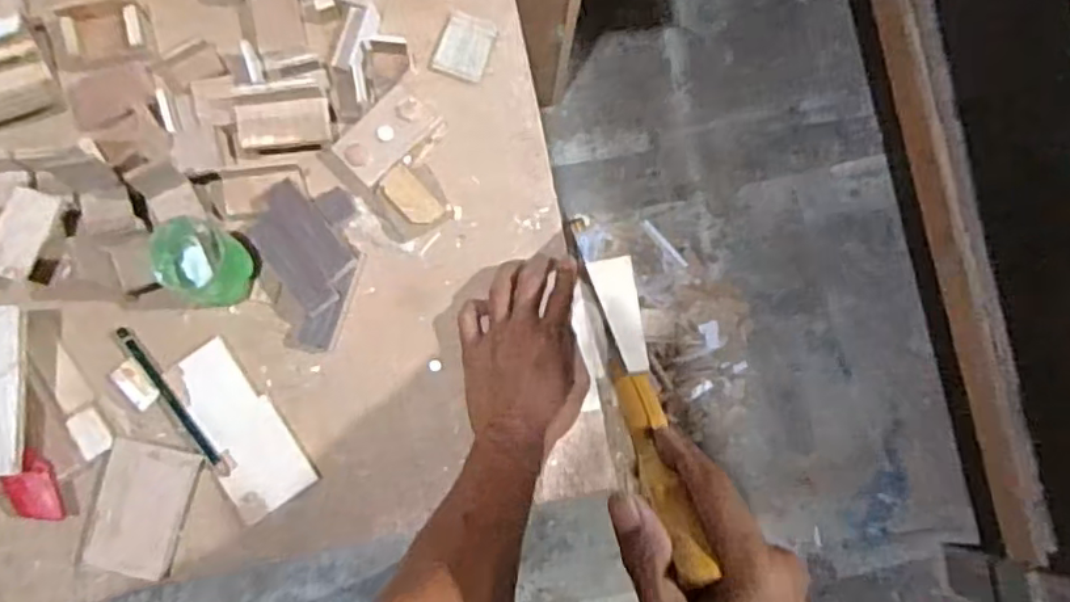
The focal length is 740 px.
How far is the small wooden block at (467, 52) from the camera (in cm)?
62.8
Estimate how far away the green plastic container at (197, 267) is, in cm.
56.1
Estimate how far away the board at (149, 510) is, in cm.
57.1
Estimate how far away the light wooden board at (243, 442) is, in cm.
59.5
